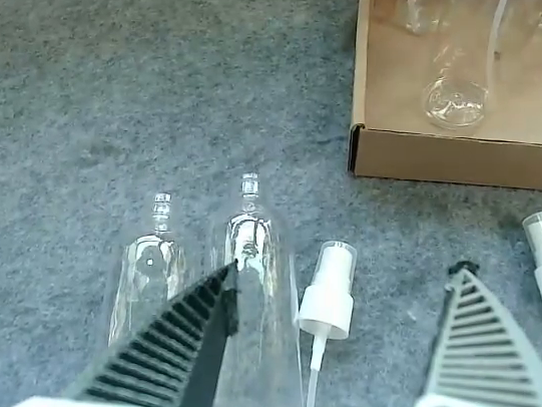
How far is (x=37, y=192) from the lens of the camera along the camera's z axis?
260 millimetres

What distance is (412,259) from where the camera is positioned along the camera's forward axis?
8.69 inches

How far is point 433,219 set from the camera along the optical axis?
0.230 m

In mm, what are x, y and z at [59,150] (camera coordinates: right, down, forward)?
(-130, -32, 274)

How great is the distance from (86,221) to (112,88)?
0.322 feet

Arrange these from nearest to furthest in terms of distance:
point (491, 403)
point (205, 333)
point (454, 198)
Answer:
point (491, 403) → point (205, 333) → point (454, 198)

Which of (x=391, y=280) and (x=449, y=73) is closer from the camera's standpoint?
(x=391, y=280)

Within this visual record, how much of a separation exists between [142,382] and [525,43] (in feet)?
0.957

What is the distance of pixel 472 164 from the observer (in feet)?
0.725

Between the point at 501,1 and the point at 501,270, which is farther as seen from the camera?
the point at 501,1

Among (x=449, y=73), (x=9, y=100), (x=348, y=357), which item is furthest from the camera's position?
(x=9, y=100)

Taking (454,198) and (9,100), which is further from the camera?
(9,100)

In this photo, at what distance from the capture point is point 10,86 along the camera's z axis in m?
0.306

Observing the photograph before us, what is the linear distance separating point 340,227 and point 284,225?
29 mm

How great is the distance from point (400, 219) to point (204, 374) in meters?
0.154

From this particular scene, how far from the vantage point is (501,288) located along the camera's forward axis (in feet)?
0.690

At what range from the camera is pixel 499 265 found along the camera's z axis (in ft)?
0.707

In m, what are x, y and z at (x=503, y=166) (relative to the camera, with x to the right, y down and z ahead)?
(0.109, -0.017, 0.218)

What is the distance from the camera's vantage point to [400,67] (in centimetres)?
27.9

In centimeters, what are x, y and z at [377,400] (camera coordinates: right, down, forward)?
(4.4, 8.3, 19.1)

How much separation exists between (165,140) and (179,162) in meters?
0.020

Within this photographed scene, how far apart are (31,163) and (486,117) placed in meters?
0.265

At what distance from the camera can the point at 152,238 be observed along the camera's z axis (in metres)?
0.204
